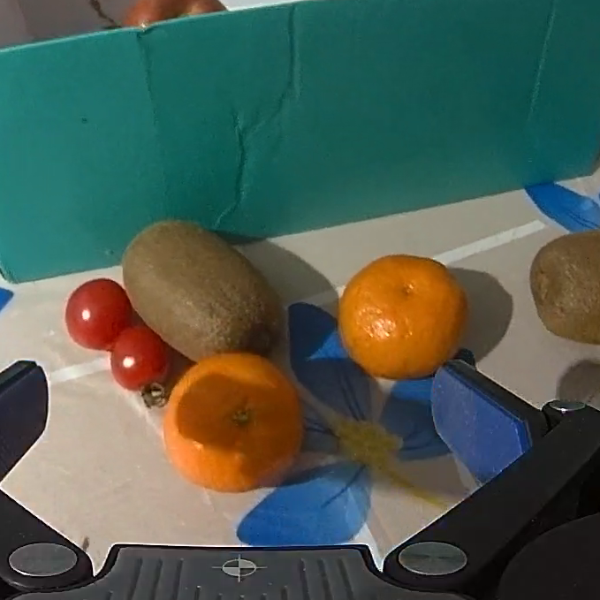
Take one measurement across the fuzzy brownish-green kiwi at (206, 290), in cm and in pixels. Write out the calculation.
Actual size ≈ 4.0 cm
Opposite edges: (162, 338), (241, 254)
Apparent size = √((241 − 162)² + (338 − 254)²) = 115 px
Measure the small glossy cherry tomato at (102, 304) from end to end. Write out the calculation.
Actual size ≈ 2.7 cm
Opposite edges: (74, 340), (119, 284)
Apparent size = √((119 − 74)² + (340 − 284)²) = 72 px
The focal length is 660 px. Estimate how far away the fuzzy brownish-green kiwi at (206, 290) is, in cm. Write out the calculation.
Distance = focal length × actual size / apparent size = 660 × 4.0 / 115 = 23.0 cm
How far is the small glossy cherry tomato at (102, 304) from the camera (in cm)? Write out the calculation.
Distance = focal length × actual size / apparent size = 660 × 2.7 / 72 = 24.8 cm
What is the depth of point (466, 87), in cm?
23.7
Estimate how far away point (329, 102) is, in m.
0.230
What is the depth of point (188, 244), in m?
0.231
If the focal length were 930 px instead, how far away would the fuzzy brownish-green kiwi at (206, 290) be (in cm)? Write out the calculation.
Distance = focal length × actual size / apparent size = 930 × 4.0 / 115 = 32.3 cm
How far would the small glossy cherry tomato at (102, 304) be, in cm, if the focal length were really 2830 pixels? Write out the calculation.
Distance = focal length × actual size / apparent size = 2830 × 2.7 / 72 = 106.1 cm
